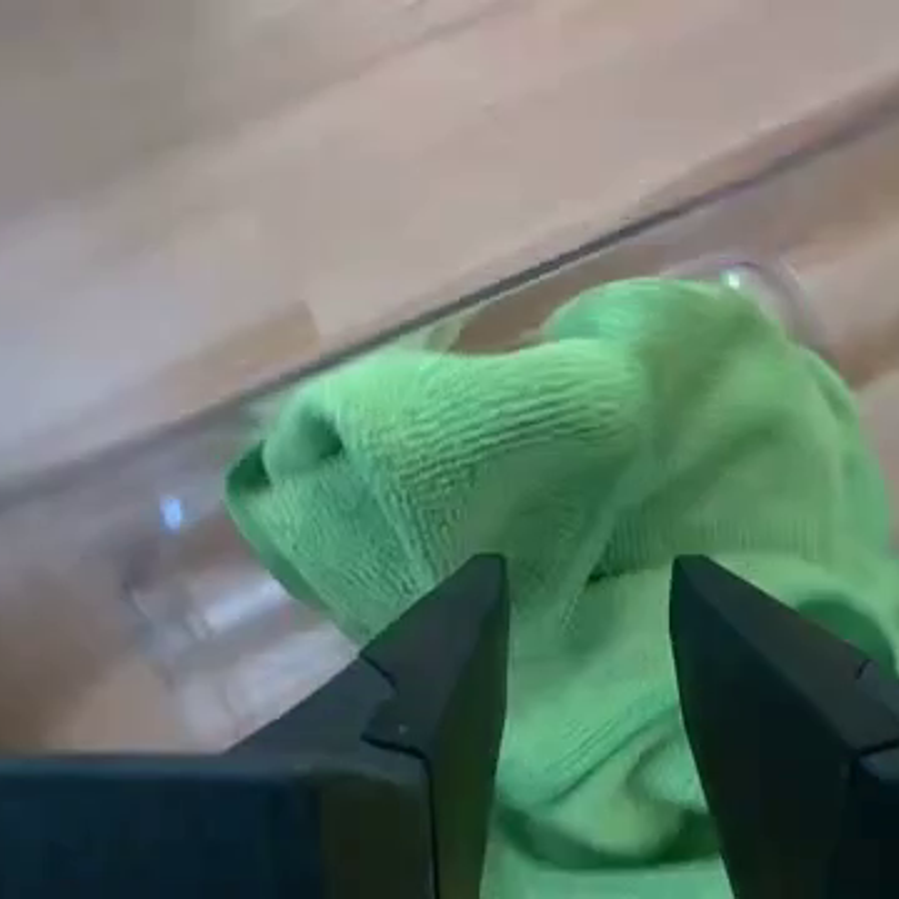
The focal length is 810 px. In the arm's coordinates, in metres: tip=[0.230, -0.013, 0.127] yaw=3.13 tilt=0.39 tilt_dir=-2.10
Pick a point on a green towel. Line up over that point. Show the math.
Green towel: at (580, 488)
Spot straight below the gripper: (522, 547)
Gap right in the image: about 0.010 m
Gap up in the image: about 0.012 m
Image right, in the arm's axes = (cos(yaw), sin(yaw)) = (cos(3.13), sin(3.13)) = (-1.000, 0.012)
Image up, in the arm's axes = (-sin(yaw), cos(yaw)) = (-0.012, -1.000)
Move = gap right * image right + gap up * image up = 0.010 * (-1.000, 0.012) + 0.012 * (-0.012, -1.000) = (-0.010, -0.012) m
Goal = tip + move = (0.230, -0.013) + (-0.010, -0.012) = (0.220, -0.025) m
Distance to move = sqrt((-0.010)^2 + (-0.012)^2) = 0.016 m
Already lined up (within 0.02 m)? 0.016 < 0.02, so yes
